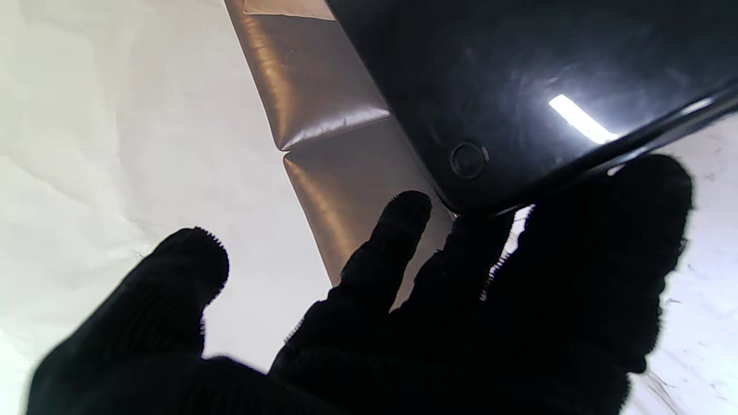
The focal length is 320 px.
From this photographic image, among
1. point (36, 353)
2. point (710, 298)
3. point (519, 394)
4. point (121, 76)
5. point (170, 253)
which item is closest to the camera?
point (519, 394)

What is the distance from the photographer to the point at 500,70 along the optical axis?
0.263 feet

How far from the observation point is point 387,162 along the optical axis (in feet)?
1.476

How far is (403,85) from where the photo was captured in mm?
97

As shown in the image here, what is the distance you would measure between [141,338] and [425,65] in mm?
96

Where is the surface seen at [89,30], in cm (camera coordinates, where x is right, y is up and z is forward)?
(-40.2, 26.5, 45.0)

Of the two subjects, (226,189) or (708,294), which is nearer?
(708,294)

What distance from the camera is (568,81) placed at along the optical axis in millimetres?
73

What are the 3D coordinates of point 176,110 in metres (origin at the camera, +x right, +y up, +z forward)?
(-0.259, 0.140, 0.430)

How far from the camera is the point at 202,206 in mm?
391

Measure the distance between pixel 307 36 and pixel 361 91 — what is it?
0.453 feet

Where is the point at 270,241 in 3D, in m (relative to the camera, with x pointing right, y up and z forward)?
(-0.118, -0.035, 0.391)

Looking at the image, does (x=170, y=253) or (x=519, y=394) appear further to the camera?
(x=170, y=253)

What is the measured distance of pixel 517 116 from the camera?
8.2 cm

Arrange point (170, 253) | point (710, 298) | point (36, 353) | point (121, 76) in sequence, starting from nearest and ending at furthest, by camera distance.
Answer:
1. point (170, 253)
2. point (710, 298)
3. point (36, 353)
4. point (121, 76)

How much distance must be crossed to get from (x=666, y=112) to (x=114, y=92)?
55.8 centimetres

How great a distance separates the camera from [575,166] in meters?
0.078

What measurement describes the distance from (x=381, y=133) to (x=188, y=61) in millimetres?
305

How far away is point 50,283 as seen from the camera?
33.9cm

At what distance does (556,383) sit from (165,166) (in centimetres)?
45.7

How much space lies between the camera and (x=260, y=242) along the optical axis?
38.9 cm

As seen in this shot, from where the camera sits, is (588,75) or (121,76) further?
(121,76)

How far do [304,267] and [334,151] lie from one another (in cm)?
16.7
